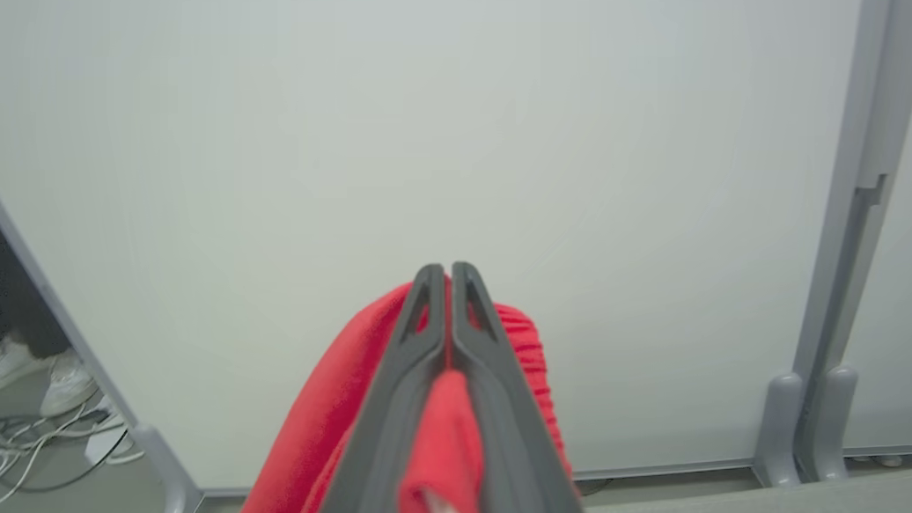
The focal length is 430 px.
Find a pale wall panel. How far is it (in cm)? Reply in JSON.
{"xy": [423, 120], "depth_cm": 44.0}
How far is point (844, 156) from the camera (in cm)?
42.6
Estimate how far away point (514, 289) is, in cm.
51.8
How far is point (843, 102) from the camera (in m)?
0.40
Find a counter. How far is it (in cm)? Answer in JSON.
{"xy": [820, 509], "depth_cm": 29.9}
